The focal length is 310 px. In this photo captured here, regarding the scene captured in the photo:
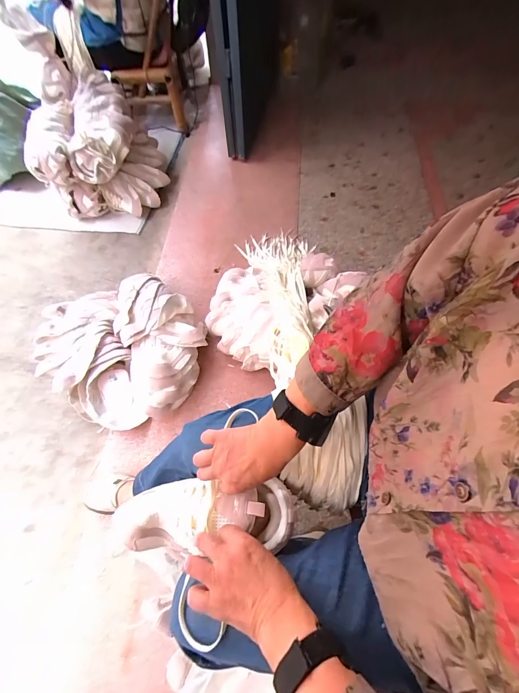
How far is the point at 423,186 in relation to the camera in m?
1.351

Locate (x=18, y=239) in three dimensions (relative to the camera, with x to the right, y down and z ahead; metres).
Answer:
(-0.974, -0.434, 1.252)

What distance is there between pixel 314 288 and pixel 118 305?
603 millimetres

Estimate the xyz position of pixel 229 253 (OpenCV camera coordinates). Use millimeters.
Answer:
(-115, -351, 1169)

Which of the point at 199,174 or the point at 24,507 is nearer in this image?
the point at 24,507

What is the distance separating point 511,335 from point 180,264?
1074 millimetres

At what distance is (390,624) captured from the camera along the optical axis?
277 mm

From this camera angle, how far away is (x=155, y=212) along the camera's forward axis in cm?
129.9

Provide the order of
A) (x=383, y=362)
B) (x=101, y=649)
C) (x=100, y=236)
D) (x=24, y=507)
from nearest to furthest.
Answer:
1. (x=383, y=362)
2. (x=101, y=649)
3. (x=24, y=507)
4. (x=100, y=236)

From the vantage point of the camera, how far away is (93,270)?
45.25 inches

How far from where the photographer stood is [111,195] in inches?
48.78

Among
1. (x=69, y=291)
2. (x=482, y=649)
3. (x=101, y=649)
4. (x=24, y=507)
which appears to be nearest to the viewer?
(x=482, y=649)

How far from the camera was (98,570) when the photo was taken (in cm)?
72.3

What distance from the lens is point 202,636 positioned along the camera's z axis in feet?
1.123

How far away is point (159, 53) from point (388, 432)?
1758 millimetres

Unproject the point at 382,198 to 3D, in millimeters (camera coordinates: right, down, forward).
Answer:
(516, -617, 1294)

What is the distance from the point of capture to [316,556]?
0.381 meters

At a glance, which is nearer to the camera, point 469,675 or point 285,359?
point 469,675

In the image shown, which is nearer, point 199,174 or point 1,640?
point 1,640

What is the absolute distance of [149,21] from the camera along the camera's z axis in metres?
1.155

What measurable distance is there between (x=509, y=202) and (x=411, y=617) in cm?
32.4

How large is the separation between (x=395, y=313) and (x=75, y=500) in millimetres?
917

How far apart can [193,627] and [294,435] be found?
0.248m
